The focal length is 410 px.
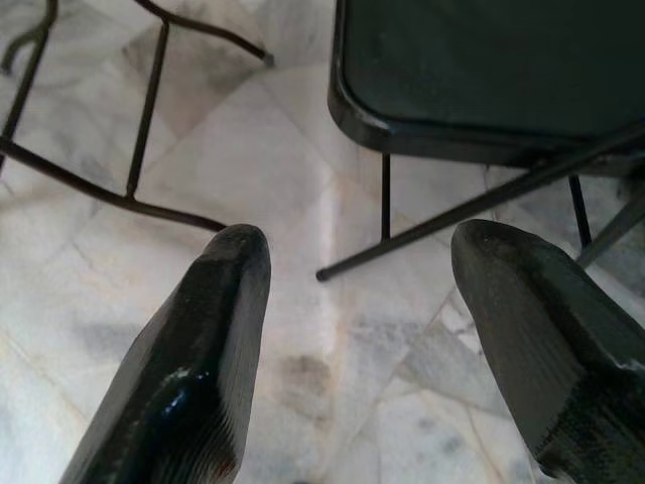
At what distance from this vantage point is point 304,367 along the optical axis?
0.70 metres

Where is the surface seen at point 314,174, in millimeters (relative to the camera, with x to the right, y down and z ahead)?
(-20, -135, 848)

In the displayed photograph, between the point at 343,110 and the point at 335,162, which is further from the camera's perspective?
the point at 335,162

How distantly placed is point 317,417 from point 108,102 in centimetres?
81.6

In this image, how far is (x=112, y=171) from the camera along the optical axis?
2.808ft

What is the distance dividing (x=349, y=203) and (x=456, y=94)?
0.44m

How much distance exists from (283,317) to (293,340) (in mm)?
46

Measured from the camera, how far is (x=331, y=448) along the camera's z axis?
655 mm

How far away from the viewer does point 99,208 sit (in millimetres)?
827

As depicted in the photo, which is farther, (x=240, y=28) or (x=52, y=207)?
(x=240, y=28)

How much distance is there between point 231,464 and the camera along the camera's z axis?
64mm

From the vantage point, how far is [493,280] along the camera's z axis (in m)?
0.08

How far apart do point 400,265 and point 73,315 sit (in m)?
0.62

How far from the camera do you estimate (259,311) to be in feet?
0.26

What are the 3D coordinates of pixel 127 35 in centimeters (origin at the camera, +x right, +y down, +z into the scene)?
(-48.8, -50.5, 99.4)

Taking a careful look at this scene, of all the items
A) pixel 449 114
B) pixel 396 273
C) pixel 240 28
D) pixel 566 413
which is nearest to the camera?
pixel 566 413

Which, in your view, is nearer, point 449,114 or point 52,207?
point 449,114

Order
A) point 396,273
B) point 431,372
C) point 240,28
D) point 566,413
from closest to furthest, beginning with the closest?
1. point 566,413
2. point 431,372
3. point 396,273
4. point 240,28

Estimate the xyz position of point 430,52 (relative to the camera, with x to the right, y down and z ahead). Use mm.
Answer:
(110, -192, 415)

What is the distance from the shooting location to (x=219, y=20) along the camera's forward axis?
1.02 m

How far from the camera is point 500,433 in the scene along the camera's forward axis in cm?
66.1

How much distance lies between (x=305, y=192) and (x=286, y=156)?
3.73 inches

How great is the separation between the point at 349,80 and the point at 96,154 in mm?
697
